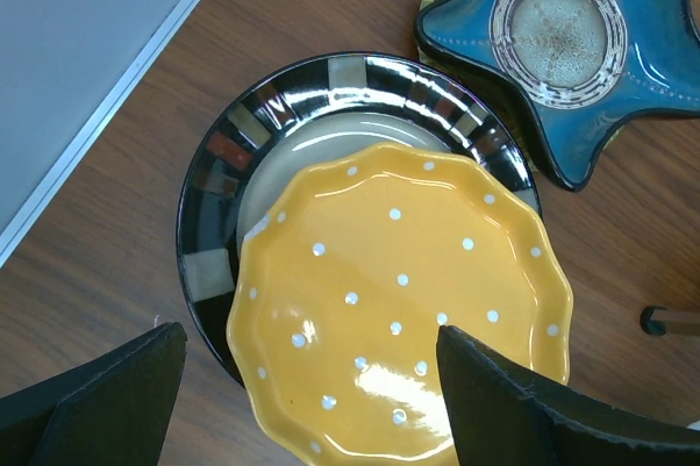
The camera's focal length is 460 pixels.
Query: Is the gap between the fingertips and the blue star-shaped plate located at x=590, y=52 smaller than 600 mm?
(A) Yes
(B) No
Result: (A)
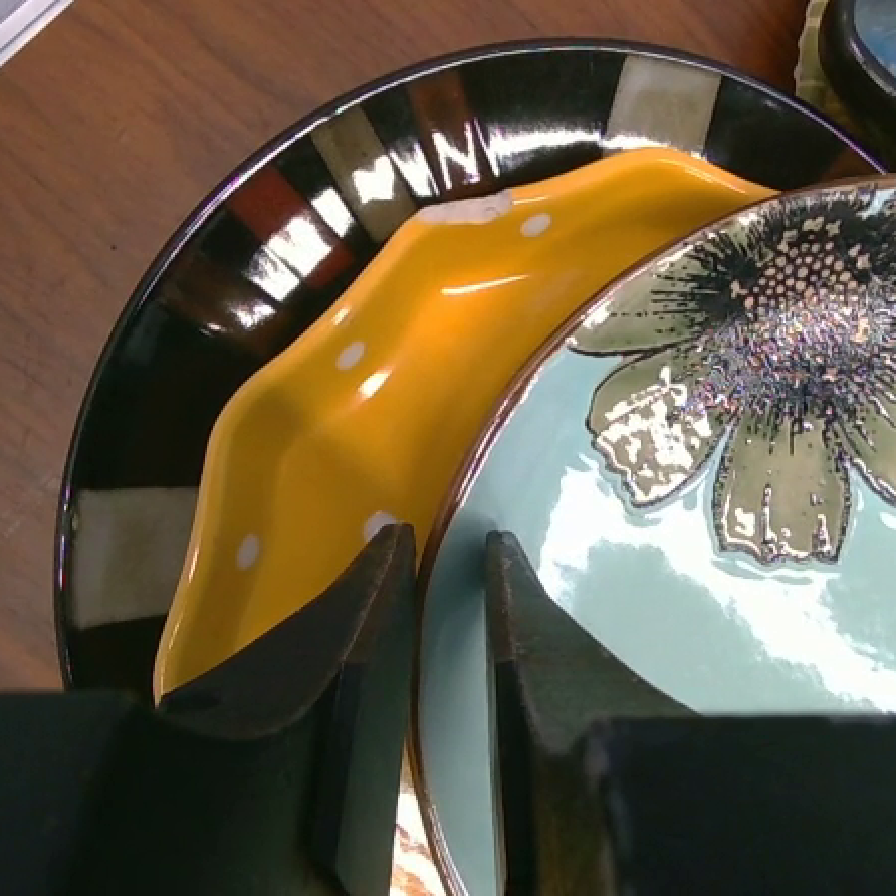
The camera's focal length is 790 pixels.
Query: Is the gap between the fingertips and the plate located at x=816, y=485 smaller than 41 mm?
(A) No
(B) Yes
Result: (A)
